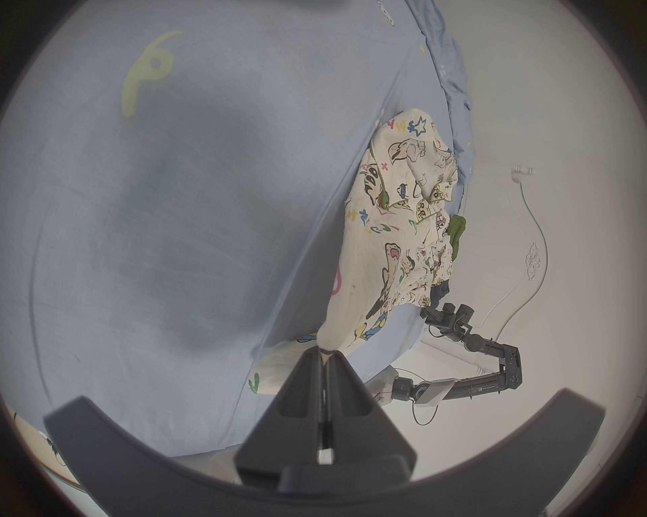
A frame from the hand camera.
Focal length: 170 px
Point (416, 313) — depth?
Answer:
597 millimeters
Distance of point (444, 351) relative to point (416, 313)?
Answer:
538 millimeters
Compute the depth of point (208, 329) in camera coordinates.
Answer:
90 millimeters
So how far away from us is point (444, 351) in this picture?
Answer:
820 millimeters
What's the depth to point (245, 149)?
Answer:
80 millimeters
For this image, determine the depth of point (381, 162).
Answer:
150 millimeters
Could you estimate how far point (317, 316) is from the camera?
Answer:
162 millimeters
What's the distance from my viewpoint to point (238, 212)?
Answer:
89 millimeters
